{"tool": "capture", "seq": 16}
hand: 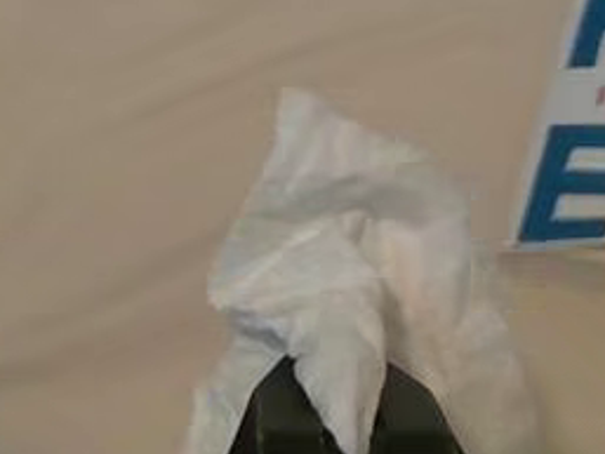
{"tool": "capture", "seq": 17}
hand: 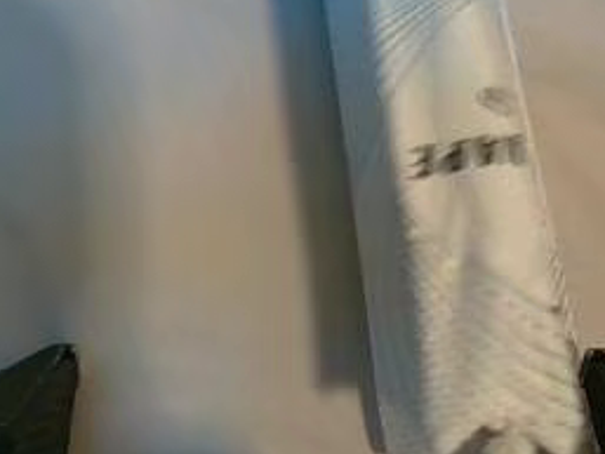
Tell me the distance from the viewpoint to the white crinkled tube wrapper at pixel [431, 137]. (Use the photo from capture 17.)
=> Approximately 0.104 metres
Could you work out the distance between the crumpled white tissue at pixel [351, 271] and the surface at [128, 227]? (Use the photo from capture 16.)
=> Approximately 0.196 metres
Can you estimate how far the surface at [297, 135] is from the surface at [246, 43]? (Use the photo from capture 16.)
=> Approximately 0.211 metres
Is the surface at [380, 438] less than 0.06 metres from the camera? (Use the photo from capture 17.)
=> No
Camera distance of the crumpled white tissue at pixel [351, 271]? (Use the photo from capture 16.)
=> Approximately 0.109 metres
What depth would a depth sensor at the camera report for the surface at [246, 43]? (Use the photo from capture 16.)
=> Approximately 0.332 metres
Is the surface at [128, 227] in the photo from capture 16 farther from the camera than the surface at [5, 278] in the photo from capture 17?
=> Yes
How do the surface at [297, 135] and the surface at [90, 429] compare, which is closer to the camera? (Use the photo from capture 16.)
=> The surface at [297, 135]
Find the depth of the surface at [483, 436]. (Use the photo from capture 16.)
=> Approximately 0.129 metres
